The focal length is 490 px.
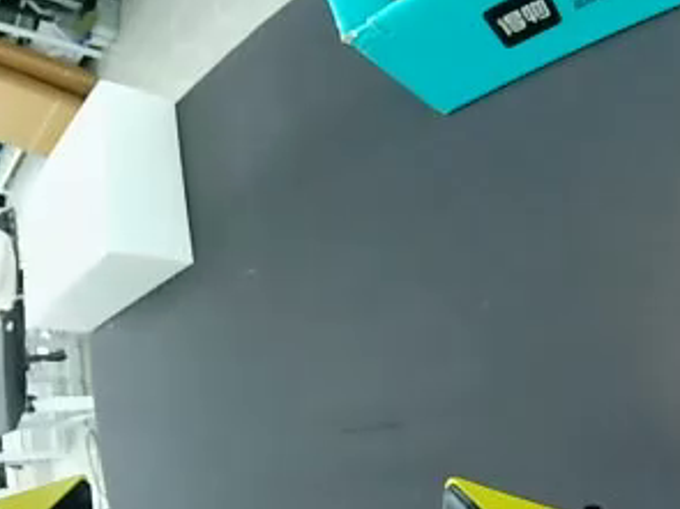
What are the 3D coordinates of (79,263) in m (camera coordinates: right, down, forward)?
(-0.367, 0.006, 0.623)

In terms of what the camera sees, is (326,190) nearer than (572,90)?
No

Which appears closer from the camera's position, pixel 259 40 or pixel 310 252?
pixel 310 252

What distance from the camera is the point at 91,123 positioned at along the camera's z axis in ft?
2.190

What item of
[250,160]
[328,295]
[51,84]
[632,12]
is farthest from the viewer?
[51,84]

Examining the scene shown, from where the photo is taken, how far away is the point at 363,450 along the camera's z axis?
46.3 centimetres

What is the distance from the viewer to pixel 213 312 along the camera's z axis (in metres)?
0.638

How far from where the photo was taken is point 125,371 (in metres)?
0.775

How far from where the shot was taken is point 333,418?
19.43 inches

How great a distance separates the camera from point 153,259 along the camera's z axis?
0.634 m

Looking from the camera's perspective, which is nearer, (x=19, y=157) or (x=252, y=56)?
(x=252, y=56)

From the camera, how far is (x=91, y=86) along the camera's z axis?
306.4 cm

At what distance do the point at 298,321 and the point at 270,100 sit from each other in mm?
297

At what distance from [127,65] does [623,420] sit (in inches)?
126.02

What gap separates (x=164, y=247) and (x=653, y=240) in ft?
1.915

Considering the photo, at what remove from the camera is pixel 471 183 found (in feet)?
1.436

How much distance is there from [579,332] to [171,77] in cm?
248.1

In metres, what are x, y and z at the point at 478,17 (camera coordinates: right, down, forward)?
(0.110, -0.183, 0.333)

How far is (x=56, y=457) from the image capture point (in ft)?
8.956

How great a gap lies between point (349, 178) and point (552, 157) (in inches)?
8.67

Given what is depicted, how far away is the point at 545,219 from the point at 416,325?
15.5 centimetres

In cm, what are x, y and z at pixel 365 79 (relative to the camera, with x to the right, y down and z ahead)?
(3.3, -19.9, 53.2)

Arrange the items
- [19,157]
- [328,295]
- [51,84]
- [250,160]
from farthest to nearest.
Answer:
[19,157], [51,84], [250,160], [328,295]
